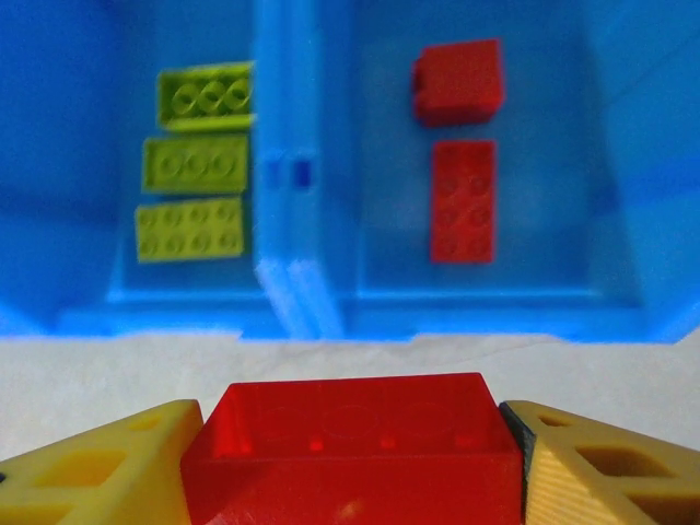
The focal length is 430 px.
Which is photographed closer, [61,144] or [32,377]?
[61,144]

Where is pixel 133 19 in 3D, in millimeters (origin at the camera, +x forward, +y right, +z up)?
(272, -135, 157)

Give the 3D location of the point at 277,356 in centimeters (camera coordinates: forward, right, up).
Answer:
(25.9, -4.1, -5.6)

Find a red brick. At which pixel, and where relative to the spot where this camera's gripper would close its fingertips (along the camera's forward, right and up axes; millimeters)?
[350, 438], offset (-5, 0, 0)

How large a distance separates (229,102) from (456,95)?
0.123 metres

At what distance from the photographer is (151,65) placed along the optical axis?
27.0 cm

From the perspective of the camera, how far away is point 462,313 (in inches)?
7.53

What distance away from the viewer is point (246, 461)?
0.081 metres

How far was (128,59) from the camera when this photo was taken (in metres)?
0.272

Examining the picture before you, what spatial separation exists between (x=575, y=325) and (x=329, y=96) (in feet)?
0.458

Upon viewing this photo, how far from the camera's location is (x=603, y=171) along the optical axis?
0.217 meters

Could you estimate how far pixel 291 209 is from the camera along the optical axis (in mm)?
144

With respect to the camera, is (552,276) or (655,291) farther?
(552,276)

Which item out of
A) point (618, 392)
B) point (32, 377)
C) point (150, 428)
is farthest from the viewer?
point (32, 377)

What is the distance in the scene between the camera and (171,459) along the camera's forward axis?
79mm

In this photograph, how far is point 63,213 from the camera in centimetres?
22.5

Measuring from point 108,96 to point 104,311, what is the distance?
0.137 metres

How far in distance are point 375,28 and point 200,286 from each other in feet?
0.605
